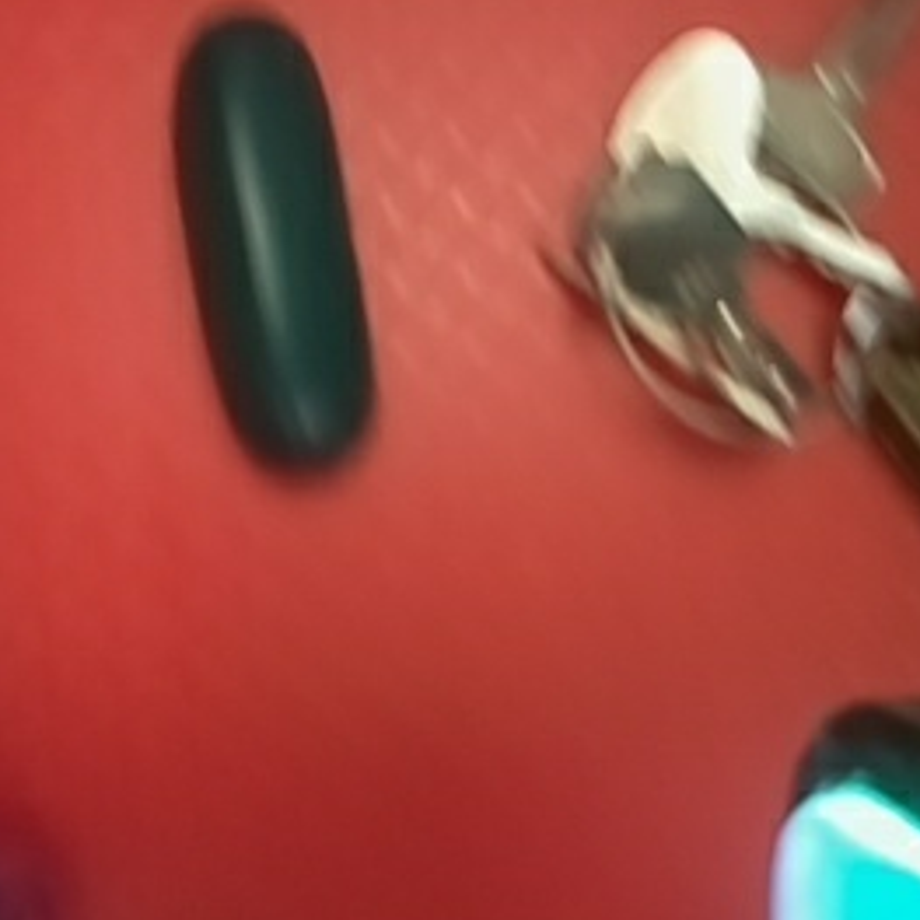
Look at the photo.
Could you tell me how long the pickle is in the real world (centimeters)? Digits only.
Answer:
7.2
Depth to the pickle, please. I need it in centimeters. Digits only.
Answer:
17.5
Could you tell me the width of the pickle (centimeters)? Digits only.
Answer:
2.5
